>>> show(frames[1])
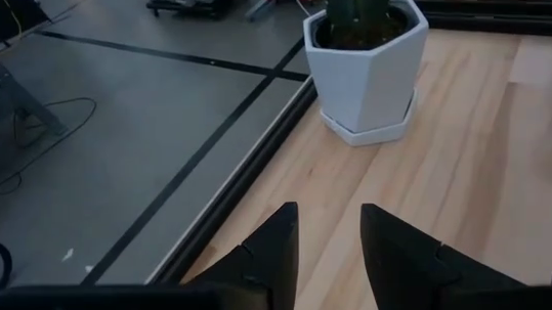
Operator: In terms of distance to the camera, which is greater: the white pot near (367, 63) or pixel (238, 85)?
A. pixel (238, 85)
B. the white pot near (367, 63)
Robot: A.
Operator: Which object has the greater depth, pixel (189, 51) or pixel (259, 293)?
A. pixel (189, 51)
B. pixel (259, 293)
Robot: A.
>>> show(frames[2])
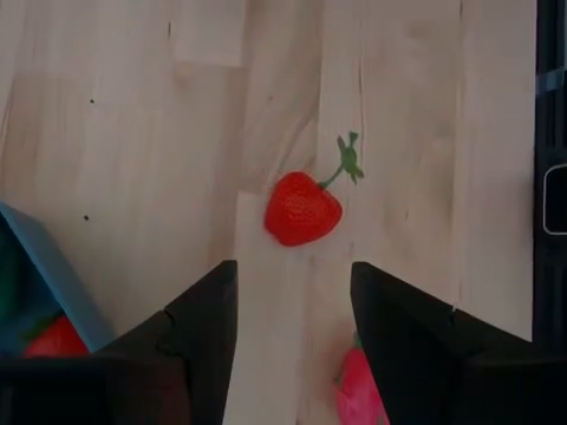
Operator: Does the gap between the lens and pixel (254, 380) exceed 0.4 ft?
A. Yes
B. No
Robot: A.
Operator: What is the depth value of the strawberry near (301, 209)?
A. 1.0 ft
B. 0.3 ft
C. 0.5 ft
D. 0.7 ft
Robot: D.
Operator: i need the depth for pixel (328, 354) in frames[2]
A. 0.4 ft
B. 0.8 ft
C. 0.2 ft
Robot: B.
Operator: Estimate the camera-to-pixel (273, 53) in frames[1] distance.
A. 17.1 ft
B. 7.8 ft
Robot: B.
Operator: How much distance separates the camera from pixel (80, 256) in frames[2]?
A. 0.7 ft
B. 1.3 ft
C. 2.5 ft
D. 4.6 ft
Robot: A.
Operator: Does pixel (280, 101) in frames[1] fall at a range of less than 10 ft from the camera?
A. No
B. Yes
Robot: B.
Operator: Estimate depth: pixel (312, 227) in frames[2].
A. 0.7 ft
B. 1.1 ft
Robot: A.
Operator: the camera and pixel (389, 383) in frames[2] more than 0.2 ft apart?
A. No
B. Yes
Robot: B.
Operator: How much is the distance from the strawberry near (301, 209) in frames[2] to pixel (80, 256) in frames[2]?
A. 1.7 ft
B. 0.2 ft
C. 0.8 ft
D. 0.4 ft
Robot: D.
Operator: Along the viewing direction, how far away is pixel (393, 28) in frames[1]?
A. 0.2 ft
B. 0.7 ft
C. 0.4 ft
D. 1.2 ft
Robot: D.
